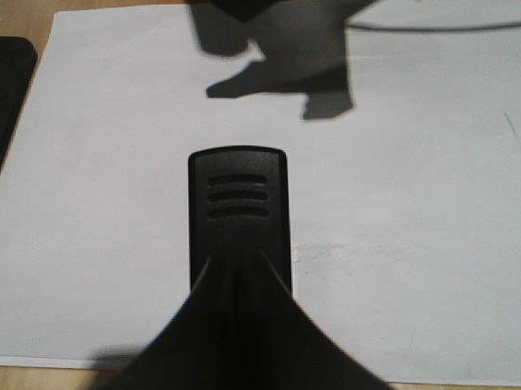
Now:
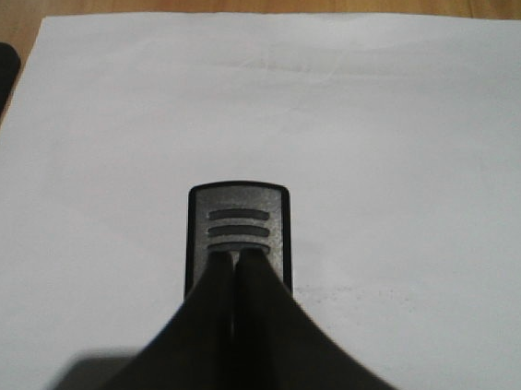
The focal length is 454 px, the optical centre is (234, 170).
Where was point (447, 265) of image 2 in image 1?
[430, 222]
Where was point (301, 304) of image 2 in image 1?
[299, 261]
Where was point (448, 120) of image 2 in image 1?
[431, 93]
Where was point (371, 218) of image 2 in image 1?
[361, 184]
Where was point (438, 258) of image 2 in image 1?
[422, 216]
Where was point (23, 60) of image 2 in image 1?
[39, 53]
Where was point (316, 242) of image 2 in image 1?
[312, 207]
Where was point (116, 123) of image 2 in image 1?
[127, 106]
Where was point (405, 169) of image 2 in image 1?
[392, 138]
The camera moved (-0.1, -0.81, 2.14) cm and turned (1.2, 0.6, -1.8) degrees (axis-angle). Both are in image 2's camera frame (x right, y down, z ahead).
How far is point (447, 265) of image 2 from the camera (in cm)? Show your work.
Same point in image 1: (430, 222)
Lens distortion: small
With the camera's turn undone = (430, 222) rotated by (-1.2, -0.6, 1.8) degrees = (423, 237)
Parallax in y = 237 − 265 = -28 px
Pixels from centre = 237 − 170 = 67 px
Depth = (focal length × move down − pixels from centre × move ahead) ÷ parallax = (454 × (-0.81) − 67 × 2.14) ÷ (-28) = (-367.74 − 143.38) ÷ (-28) = -511.12 ÷ (-28) = 18.3 cm
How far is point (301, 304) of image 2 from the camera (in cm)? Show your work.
Same point in image 1: (299, 261)
Lens distortion: small
With the camera's turn undone = (299, 261) rotated by (-1.2, -0.6, 1.8) degrees = (291, 273)
Parallax in y = 273 − 304 = -31 px
Pixels from centre = 273 − 170 = 103 px
Depth = (focal length × move down − pixels from centre × move ahead) ÷ parallax = (454 × (-0.81) − 103 × 2.14) ÷ (-31) = (-367.74 − 220.42) ÷ (-31) = -588.16 ÷ (-31) = 19.0 cm
